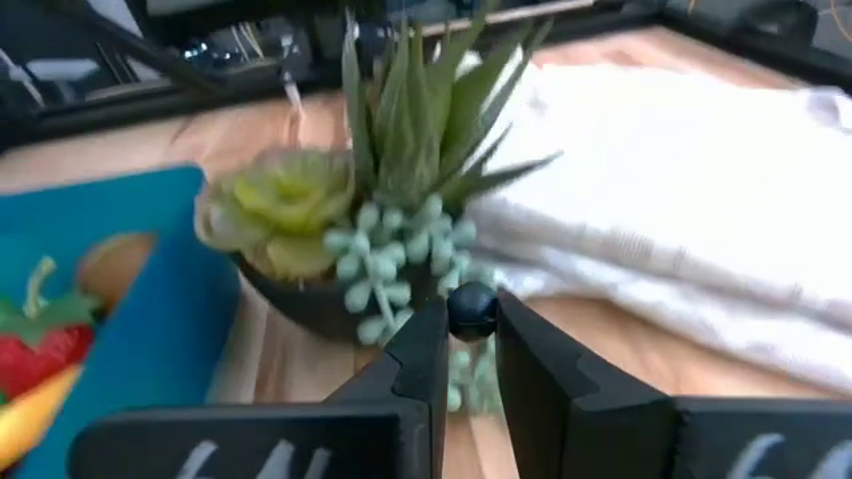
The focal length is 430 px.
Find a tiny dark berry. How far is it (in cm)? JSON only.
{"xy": [470, 312], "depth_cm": 10.2}
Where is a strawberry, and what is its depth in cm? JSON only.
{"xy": [43, 349], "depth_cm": 15.3}
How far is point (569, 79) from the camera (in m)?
0.32
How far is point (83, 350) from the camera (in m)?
0.16
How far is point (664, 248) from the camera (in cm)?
17.4
